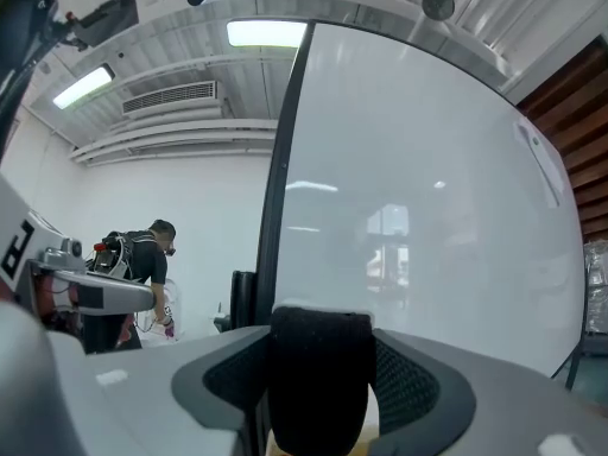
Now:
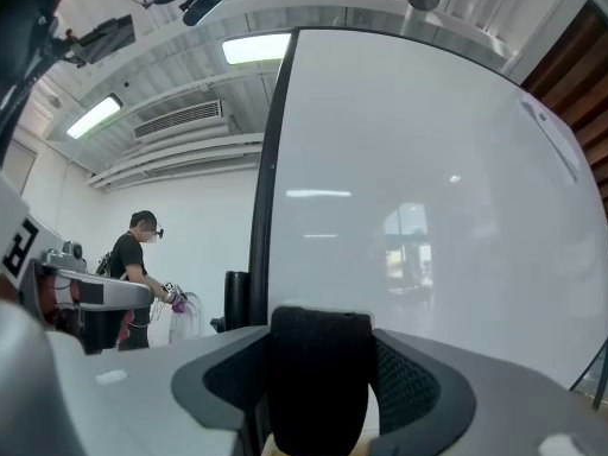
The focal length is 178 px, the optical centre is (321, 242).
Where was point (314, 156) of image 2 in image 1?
[326, 161]
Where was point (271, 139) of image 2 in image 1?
[283, 137]
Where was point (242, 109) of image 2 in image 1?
[237, 93]
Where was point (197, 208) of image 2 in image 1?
[180, 191]
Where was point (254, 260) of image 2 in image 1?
[262, 261]
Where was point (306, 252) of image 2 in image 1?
[315, 256]
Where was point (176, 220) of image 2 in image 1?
[157, 202]
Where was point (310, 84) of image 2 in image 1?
[325, 85]
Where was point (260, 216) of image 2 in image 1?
[270, 217]
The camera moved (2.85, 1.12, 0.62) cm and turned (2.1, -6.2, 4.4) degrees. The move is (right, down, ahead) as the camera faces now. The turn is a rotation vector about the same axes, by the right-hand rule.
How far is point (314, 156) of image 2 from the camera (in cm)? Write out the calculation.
Same point in image 1: (326, 161)
Lens distortion: small
Without the rotation = (326, 161) rotated by (-2.1, 6.2, -4.4) degrees = (339, 167)
Disparity in x = 339 − 314 = 25 px
Pixels from centre = 339 − 321 = 18 px
Depth = (focal length × move right − pixels from centre × move ahead) ÷ disparity = (178 × 2.85 − 18 × 0.62) ÷ 25 = (507.3 − 11.16) ÷ 25 = 496.14 ÷ 25 = 19.8 cm
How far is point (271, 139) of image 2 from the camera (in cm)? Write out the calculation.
Same point in image 1: (283, 137)
Lens distortion: too large to triangulate
Estimated depth ≈ 19.6 cm
